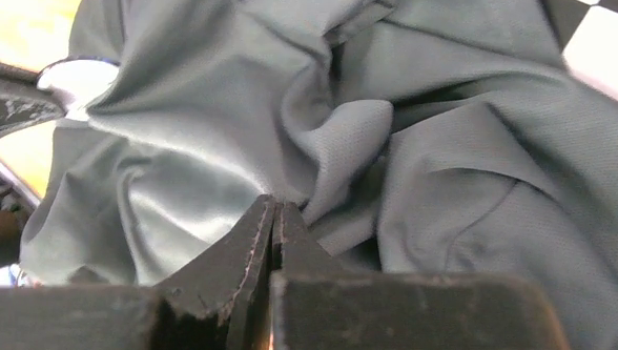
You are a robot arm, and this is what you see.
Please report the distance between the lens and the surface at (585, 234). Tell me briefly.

Estimated at 0.173m.

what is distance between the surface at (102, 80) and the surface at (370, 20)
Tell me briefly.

I get 0.122m.

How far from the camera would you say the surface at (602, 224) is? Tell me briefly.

Its depth is about 0.174m.

